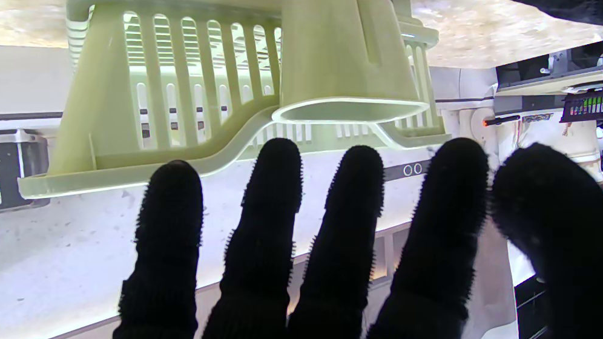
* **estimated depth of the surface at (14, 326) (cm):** 46
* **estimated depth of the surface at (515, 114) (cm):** 106
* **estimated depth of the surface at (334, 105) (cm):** 29
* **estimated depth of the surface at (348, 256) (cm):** 10
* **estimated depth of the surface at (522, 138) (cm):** 114
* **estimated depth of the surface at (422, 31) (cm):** 40
